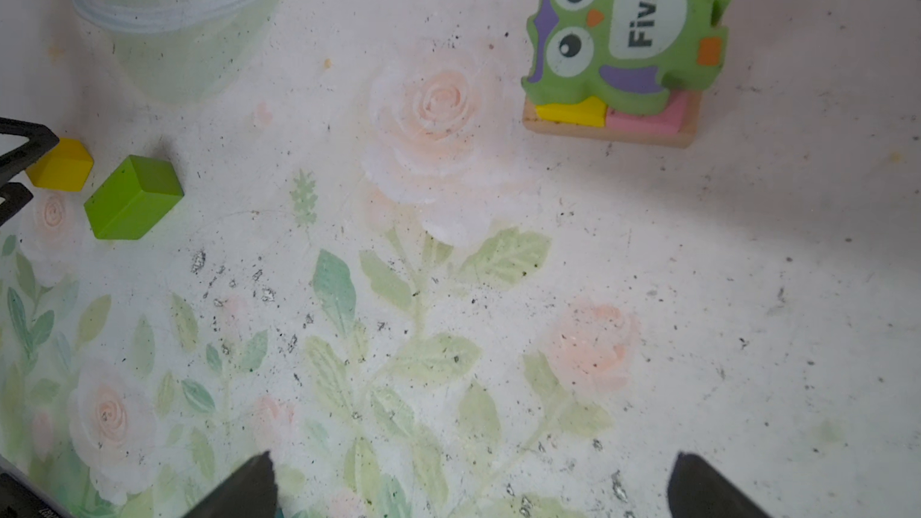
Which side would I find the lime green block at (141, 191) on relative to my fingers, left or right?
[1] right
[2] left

[2]

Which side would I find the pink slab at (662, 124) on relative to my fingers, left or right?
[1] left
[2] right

[2]

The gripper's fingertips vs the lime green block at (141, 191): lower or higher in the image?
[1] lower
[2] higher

[1]

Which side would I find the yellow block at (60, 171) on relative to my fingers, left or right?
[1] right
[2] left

[2]

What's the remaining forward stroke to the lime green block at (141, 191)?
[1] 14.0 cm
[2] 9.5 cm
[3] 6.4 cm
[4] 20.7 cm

[4]

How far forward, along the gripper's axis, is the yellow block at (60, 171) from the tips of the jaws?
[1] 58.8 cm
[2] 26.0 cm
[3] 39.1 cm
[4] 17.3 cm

[2]

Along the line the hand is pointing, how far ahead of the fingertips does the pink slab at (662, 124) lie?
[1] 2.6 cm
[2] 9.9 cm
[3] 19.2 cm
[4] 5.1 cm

[2]

